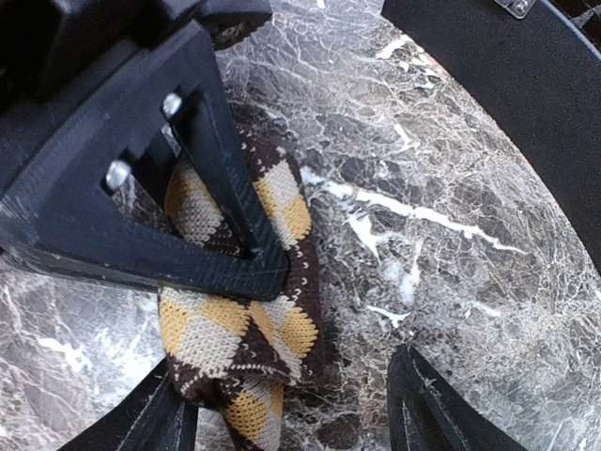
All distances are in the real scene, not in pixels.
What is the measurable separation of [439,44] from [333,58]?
2.56 inches

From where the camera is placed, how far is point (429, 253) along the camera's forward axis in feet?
0.42

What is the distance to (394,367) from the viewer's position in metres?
0.09

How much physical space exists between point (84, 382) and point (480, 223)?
19.3cm

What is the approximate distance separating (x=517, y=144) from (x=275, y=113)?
0.14 meters

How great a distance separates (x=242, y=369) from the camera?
7.1cm

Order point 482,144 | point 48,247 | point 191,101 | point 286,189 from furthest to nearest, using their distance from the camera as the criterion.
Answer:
point 482,144, point 286,189, point 191,101, point 48,247

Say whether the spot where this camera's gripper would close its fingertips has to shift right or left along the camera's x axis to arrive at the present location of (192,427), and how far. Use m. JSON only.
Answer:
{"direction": "left", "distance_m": 0.031}

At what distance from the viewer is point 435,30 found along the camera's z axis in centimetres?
15.0

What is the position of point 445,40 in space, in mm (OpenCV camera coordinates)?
(88, -105, 149)

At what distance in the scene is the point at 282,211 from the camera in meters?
0.10

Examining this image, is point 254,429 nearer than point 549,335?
Yes

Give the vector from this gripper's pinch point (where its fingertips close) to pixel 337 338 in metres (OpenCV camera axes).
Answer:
(0.017, -0.008, 0.024)

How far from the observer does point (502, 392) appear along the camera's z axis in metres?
0.11

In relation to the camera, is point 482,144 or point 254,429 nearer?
point 254,429

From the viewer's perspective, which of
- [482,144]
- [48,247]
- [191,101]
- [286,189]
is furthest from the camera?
[482,144]

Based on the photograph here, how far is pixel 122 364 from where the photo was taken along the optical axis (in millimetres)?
110

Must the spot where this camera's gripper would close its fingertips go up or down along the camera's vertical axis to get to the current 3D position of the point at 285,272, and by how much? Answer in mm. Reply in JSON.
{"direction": "up", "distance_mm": 37}

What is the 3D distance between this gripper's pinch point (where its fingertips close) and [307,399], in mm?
23

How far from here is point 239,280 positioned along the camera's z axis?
82 millimetres

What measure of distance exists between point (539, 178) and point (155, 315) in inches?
8.17

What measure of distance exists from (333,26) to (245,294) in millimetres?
167

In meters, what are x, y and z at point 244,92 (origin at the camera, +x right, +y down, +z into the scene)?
(-0.023, -0.066, 0.150)

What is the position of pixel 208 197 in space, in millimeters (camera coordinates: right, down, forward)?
(-23, -7, 88)

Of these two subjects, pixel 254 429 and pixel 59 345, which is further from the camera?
pixel 59 345

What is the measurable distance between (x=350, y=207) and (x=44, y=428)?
176mm

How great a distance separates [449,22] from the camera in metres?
0.14
